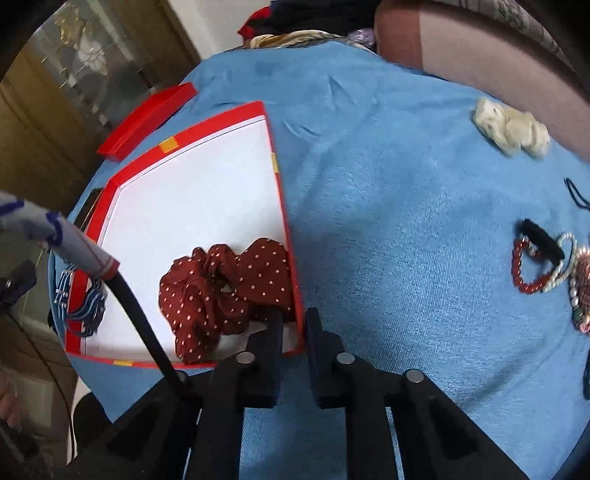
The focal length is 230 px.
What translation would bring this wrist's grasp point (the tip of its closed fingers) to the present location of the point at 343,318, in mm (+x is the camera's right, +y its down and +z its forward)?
(31, 1, 1)

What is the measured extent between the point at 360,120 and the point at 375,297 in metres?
0.19

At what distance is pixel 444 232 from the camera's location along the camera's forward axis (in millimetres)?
134

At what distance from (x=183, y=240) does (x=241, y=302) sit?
3.86 inches

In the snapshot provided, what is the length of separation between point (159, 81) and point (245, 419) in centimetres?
114.2

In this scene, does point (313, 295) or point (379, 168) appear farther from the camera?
point (379, 168)

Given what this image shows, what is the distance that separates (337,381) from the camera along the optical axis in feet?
0.22

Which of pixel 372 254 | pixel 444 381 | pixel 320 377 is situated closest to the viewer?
pixel 320 377

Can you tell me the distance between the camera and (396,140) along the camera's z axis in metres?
0.18

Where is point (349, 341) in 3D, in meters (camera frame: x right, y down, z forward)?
(0.035, 0.051, 0.124)

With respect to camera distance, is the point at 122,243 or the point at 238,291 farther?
the point at 122,243

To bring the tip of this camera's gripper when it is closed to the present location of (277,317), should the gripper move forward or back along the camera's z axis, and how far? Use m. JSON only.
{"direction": "back", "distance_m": 0.025}

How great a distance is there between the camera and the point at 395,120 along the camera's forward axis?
7.64 inches

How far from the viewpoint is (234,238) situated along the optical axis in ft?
0.54

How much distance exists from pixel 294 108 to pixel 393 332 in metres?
0.27

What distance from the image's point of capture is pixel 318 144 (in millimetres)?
199

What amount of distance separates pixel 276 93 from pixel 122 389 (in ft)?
1.33

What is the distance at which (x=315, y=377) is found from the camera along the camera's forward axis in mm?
70

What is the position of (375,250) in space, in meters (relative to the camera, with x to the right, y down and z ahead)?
(0.056, -0.003, 0.143)

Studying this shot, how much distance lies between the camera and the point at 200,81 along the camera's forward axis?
392 millimetres

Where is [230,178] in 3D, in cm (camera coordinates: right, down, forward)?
(-5.6, -7.1, 19.8)

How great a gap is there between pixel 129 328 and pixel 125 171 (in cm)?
23.5

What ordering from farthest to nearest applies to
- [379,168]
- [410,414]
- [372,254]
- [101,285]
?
[101,285], [379,168], [372,254], [410,414]

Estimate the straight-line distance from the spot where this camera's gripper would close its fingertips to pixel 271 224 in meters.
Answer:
0.07

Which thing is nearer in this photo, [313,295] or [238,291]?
[238,291]

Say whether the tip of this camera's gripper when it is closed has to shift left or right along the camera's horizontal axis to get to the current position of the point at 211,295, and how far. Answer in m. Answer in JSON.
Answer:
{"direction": "left", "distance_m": 0.044}

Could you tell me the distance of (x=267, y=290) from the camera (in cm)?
11.7
